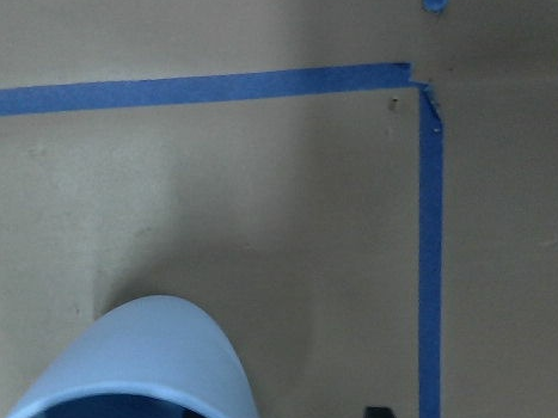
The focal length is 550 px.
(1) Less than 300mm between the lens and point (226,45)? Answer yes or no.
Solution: yes
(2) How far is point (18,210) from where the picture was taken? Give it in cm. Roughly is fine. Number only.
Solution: 22
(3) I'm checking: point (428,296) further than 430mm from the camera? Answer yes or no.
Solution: no
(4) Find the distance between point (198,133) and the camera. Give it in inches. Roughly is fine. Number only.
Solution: 9
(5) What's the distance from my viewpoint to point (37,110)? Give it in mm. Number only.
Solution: 209
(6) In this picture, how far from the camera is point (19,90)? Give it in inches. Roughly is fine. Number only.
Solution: 8
